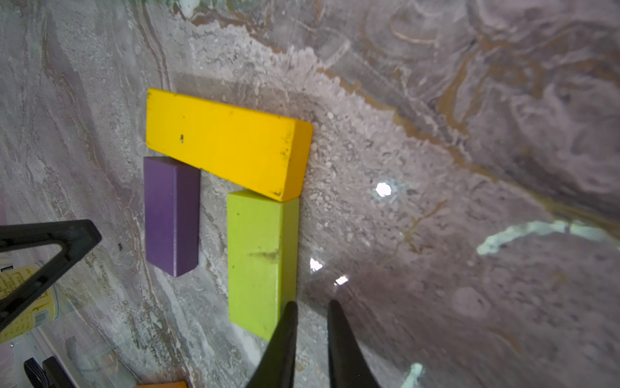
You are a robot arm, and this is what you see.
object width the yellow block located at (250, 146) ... 2.9 cm
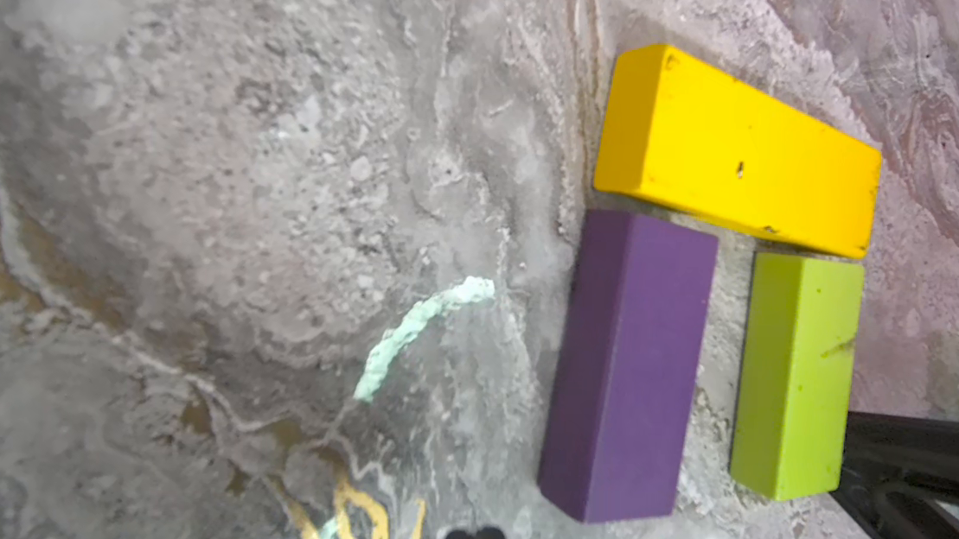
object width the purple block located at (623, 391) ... 3.1 cm
